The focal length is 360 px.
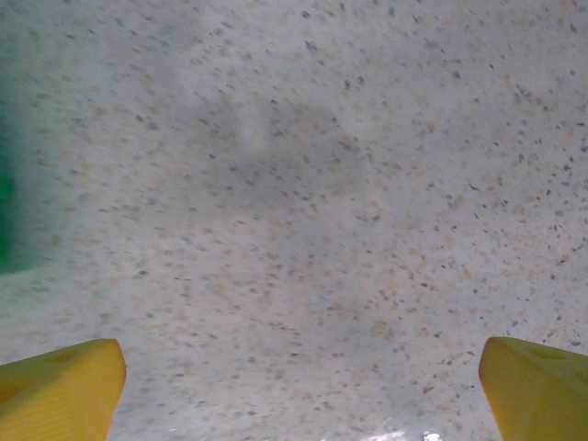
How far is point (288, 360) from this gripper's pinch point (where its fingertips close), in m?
0.079

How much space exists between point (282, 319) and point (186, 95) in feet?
0.376

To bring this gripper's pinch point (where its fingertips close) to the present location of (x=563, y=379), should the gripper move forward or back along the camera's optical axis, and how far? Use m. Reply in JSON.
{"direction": "back", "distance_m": 0.026}

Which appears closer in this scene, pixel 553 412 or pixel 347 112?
pixel 553 412

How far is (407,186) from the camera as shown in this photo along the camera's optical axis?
16.8 centimetres

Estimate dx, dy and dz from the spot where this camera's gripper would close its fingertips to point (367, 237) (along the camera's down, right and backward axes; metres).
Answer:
(-0.028, 0.032, -0.074)

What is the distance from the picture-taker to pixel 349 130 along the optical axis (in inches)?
6.65

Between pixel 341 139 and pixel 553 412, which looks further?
pixel 341 139

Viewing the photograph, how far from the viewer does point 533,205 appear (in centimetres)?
16.7

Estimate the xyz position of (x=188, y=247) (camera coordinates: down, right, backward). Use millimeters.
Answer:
(11, -50, -168)

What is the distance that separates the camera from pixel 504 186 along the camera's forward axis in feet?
0.548

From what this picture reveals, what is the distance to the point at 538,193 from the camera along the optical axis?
0.547 ft

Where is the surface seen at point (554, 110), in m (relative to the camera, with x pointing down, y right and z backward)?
(-0.054, 0.122, -0.168)

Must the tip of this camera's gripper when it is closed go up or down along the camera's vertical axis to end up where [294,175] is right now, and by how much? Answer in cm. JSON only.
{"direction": "up", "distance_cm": 5.7}

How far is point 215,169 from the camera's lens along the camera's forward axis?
0.169 metres

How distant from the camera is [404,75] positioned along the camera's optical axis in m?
0.169

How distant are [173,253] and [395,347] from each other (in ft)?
0.369

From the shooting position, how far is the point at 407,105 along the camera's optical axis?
16.9cm

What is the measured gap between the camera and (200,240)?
0.168 metres

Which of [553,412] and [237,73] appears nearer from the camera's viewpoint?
[553,412]

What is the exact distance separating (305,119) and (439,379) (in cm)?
13.6

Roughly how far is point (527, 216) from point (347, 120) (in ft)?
0.313

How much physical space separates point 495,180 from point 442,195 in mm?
26

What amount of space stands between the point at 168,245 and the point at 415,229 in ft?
0.379

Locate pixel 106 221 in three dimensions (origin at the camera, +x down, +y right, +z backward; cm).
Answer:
(-0.1, -8.9, -16.8)
